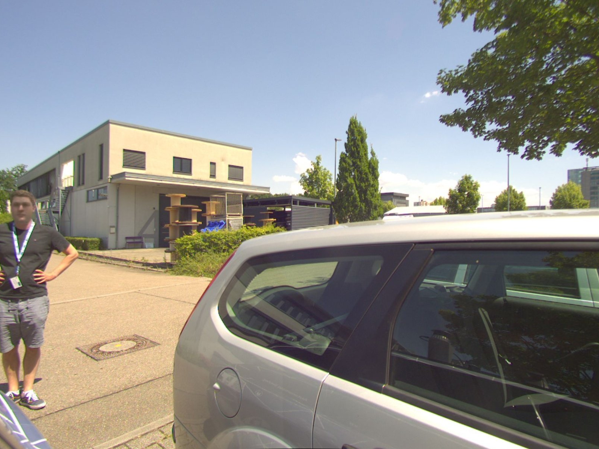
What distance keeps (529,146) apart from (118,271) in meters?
14.8

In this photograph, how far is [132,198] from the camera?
92.2 feet

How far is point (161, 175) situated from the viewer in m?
29.6

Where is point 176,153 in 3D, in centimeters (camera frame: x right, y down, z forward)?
(-998, -557, 3047)

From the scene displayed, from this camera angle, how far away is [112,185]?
27162mm

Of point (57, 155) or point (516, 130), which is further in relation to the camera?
point (57, 155)

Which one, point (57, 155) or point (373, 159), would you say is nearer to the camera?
point (373, 159)

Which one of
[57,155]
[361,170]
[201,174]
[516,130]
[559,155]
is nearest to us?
[516,130]

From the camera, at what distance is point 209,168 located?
3245cm

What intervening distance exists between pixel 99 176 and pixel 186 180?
7.12 meters

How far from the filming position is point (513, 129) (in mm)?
8717

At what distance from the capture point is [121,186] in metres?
27.6

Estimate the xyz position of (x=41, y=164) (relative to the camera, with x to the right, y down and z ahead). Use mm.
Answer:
(-31087, -7044, 45417)

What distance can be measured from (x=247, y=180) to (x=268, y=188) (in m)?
3.07

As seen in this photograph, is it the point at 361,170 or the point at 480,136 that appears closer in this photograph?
the point at 480,136

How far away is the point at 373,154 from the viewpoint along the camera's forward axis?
2685cm

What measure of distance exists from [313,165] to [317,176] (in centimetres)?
131

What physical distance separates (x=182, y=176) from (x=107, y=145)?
582cm

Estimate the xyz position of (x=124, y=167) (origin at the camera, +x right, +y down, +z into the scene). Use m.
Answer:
(-13.00, -4.13, 27.83)

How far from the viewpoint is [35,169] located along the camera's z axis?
159ft

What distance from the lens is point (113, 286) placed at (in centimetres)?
1031

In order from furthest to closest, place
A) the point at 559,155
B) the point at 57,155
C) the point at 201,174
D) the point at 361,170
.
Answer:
the point at 57,155 → the point at 201,174 → the point at 361,170 → the point at 559,155

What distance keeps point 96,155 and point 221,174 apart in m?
9.78
